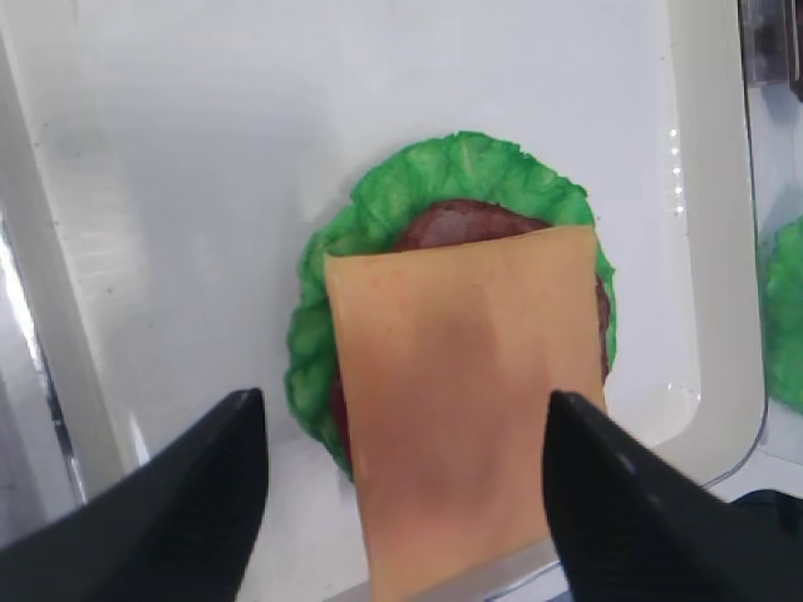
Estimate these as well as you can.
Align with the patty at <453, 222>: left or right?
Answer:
Right
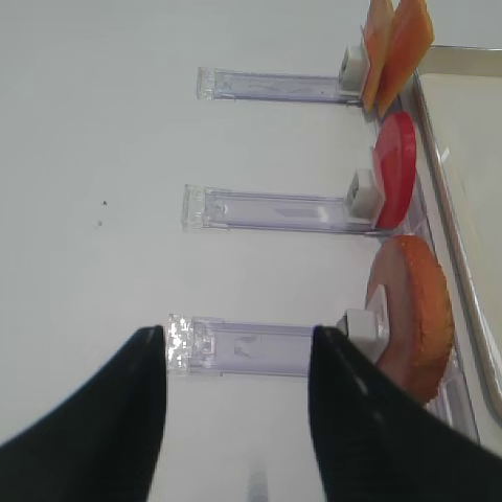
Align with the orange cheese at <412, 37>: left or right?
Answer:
Right
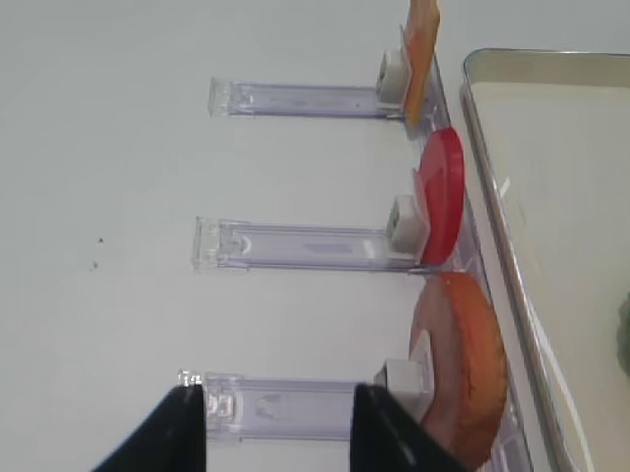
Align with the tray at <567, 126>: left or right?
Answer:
Right
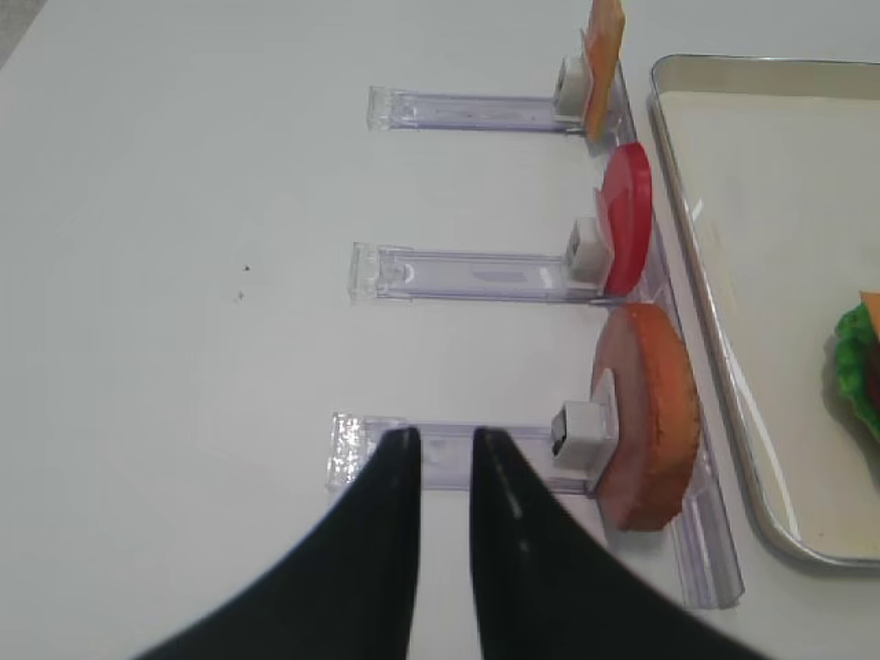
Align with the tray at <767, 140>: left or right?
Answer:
Right
